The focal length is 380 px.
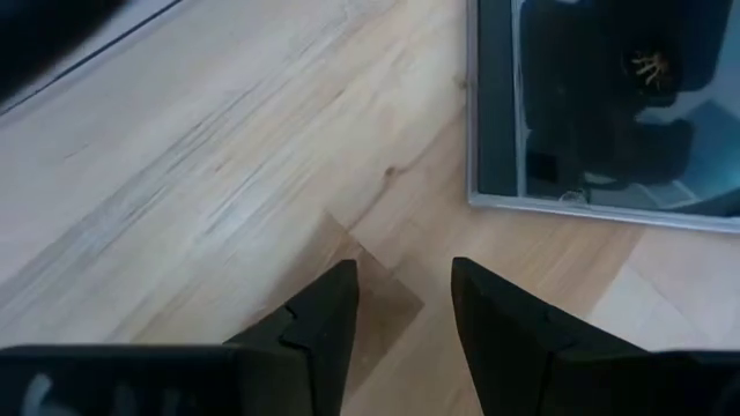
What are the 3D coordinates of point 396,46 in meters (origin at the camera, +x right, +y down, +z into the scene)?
(0.008, -0.057, 0.128)

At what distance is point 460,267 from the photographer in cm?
9.8

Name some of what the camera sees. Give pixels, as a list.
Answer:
- mirror-like disc [601,105]

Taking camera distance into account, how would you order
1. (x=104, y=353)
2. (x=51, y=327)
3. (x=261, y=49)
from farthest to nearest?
1. (x=261, y=49)
2. (x=51, y=327)
3. (x=104, y=353)

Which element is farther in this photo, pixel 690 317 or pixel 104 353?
pixel 690 317

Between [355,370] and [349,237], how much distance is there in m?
0.037

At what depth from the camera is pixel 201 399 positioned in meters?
0.036

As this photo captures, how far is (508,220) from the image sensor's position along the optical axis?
0.122 meters

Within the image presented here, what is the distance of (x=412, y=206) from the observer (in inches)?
4.61

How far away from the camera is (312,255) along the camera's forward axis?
0.109 meters

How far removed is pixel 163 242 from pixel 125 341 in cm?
2.7

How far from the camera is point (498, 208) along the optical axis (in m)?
0.122

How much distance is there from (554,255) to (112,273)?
0.131 meters

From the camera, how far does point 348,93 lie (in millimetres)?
121

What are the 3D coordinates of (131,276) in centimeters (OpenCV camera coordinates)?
(-6.4, 1.7, 9.9)

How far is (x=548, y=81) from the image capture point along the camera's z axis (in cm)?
13.2

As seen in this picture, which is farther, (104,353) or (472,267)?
(472,267)

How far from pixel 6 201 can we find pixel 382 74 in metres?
0.112
